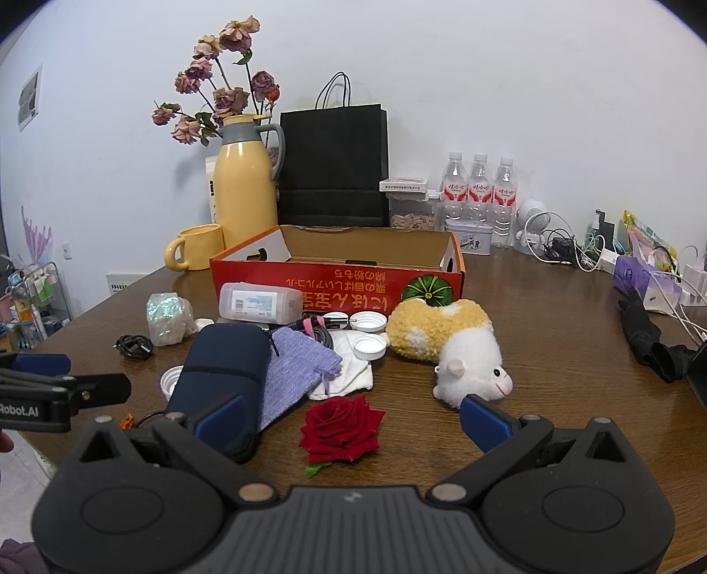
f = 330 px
Given the red rose at column 340, row 431 and the red box at column 336, row 283, return the one farther from the camera. Reply in plain English.
The red box is deeper.

Estimate the distance between the camera and the spot at column 97, row 281. Measure in mm. Reply in plain English.
The camera is 1212 millimeters from the spot at column 97, row 281.

What's farther from the viewpoint: the spot at column 175, row 143 or the spot at column 264, row 295? Reply in plain English.
It would be the spot at column 175, row 143.

farther from camera: the spot at column 182, row 66 than the spot at column 416, row 454? True or false?
true

depth of the spot at column 392, row 150
Measure in mm. Reply in plain English.
741 millimeters from the camera.

